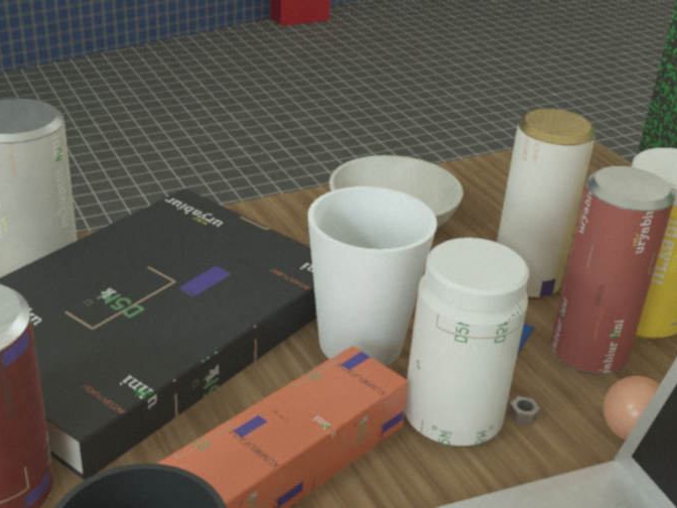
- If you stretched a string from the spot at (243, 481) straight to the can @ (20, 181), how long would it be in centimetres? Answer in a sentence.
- As the crow flies, the spot at (243, 481) to the can @ (20, 181) is 27.6 centimetres.
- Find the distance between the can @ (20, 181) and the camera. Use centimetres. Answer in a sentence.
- Along the camera's viewing axis, the can @ (20, 181) is 62.8 centimetres out.
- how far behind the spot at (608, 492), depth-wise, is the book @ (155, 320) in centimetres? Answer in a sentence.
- From the camera, the book @ (155, 320) is more distant than the spot at (608, 492) by 7.9 centimetres.
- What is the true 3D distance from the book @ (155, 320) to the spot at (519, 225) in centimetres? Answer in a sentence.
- The real-world distance between the book @ (155, 320) and the spot at (519, 225) is approximately 26.4 centimetres.
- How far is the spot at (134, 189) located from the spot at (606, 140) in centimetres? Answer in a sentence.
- In the real scene, the spot at (134, 189) and the spot at (606, 140) are separated by 141.0 centimetres, point to point.
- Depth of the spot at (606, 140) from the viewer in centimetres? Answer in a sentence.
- From the lens, the spot at (606, 140) is about 283.0 centimetres away.
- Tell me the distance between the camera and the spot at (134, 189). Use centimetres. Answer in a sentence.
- The camera is separated from the spot at (134, 189) by 240.6 centimetres.
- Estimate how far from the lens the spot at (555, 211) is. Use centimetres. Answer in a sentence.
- In this image, the depth of the spot at (555, 211) is roughly 65.8 centimetres.
